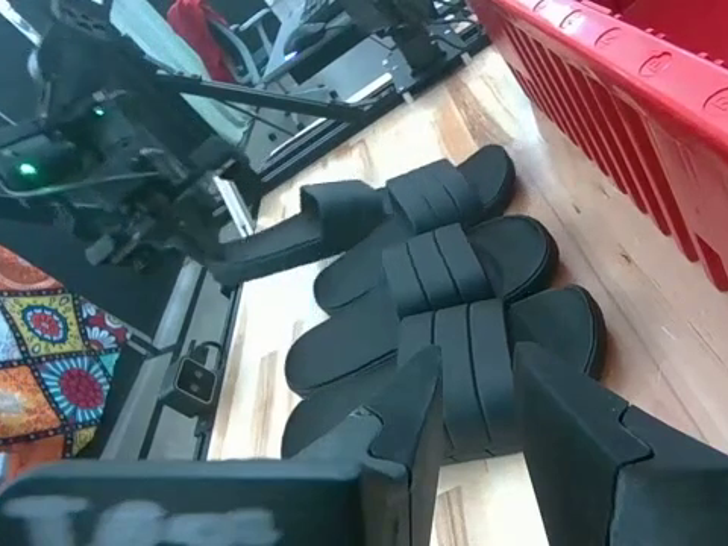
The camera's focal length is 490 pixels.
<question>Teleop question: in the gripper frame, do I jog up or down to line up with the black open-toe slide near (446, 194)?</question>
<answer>Move down.</answer>
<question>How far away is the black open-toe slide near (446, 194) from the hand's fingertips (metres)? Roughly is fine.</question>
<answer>Around 0.35 m, I'd say.</answer>
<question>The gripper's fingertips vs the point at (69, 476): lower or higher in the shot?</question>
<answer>In the shot, the gripper's fingertips appear higher than the point at (69, 476).</answer>
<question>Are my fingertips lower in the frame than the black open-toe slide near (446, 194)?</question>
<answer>Yes.</answer>
